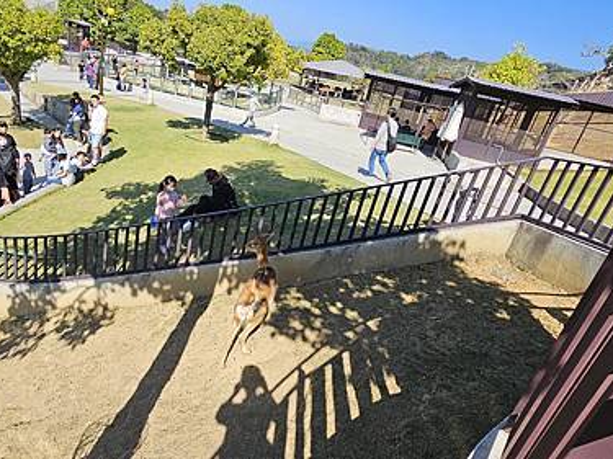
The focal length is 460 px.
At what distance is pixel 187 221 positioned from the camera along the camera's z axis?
6124mm

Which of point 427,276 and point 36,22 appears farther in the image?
point 36,22

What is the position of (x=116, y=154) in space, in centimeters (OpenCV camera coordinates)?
(-585, -231, 1358)

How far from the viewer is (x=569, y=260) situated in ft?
19.9

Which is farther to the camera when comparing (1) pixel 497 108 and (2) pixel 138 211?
(1) pixel 497 108

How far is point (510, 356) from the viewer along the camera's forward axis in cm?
473

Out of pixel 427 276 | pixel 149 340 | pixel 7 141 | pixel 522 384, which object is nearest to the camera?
pixel 522 384

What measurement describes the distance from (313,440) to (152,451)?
1.34 meters

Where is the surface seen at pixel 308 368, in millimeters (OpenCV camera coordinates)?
(1, 1383, 4591)

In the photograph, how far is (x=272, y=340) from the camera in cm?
501

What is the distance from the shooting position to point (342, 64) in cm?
3175

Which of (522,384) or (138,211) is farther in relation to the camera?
(138,211)

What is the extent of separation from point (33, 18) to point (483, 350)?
53.8ft

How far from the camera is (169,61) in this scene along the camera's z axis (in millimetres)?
17487

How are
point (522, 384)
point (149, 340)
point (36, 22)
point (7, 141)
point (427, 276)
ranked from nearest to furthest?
point (522, 384)
point (149, 340)
point (427, 276)
point (7, 141)
point (36, 22)

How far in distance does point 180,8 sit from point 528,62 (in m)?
31.1

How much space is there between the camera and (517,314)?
18.2 ft

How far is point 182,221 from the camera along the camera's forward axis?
19.8 ft

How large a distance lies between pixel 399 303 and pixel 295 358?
1.60 m

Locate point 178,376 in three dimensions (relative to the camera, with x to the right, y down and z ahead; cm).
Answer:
(-133, 153, 465)

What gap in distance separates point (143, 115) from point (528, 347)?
18.5m

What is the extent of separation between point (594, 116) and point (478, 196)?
64.5 ft

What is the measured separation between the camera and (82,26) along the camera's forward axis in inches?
1514
